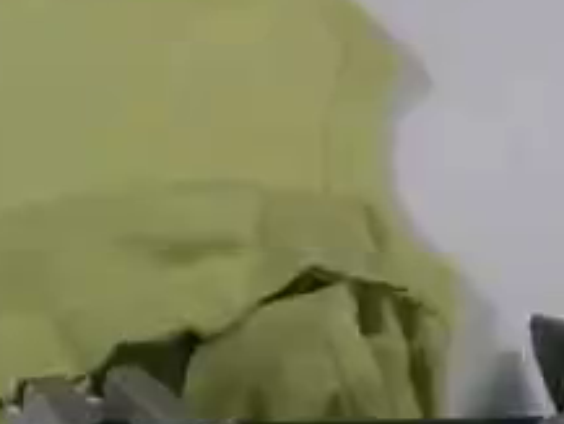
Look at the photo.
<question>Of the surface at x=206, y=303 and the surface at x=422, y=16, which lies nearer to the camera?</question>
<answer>the surface at x=206, y=303</answer>
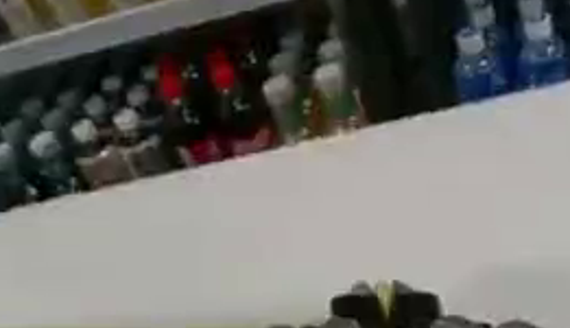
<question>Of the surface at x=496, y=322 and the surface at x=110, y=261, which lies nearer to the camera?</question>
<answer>the surface at x=496, y=322</answer>
